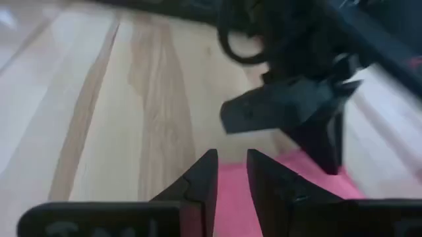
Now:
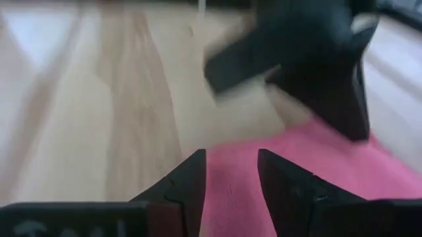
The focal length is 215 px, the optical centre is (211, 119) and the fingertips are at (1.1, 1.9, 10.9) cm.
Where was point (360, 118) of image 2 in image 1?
[332, 155]
